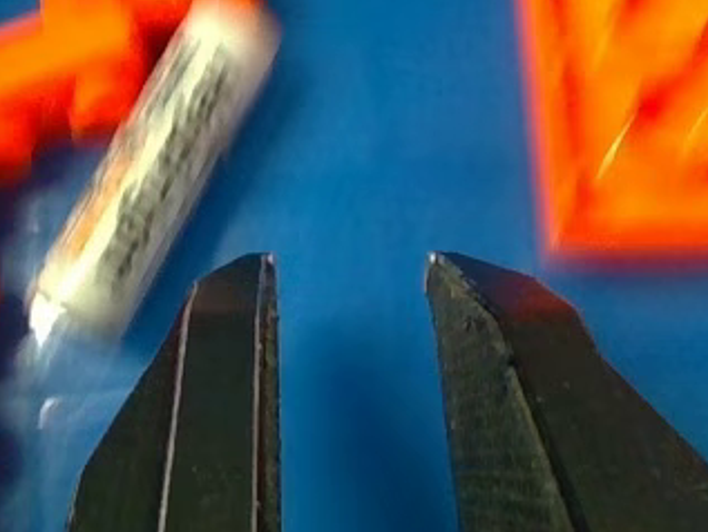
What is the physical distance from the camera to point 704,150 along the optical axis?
124 mm

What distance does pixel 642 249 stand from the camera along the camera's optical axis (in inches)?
4.95

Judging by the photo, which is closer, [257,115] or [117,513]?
[117,513]

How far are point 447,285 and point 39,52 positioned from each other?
0.245 ft

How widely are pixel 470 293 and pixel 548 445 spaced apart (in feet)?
0.07

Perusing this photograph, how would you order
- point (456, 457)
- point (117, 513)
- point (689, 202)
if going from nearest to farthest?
1. point (117, 513)
2. point (456, 457)
3. point (689, 202)

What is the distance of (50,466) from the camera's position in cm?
12.3

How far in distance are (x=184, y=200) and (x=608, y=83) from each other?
0.06 m

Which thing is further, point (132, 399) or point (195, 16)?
point (195, 16)

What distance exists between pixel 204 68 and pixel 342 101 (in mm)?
25

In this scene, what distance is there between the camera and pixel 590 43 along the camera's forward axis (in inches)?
5.09

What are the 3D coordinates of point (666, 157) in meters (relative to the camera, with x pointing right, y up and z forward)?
(0.041, 0.015, 0.124)

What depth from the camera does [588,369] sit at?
7.7 cm

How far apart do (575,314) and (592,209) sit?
0.133 feet

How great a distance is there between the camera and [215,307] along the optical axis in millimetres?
81

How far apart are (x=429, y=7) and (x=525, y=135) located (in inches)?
1.07

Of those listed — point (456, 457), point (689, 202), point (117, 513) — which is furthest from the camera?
point (689, 202)

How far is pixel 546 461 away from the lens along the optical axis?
2.66 inches

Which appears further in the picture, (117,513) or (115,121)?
(115,121)

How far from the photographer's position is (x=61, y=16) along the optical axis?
13.0cm

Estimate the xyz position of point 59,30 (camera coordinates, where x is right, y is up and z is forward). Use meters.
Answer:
(-0.045, 0.036, 0.129)

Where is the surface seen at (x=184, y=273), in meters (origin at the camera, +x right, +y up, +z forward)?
(-0.026, -0.001, 0.131)

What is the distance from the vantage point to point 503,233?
0.13 m
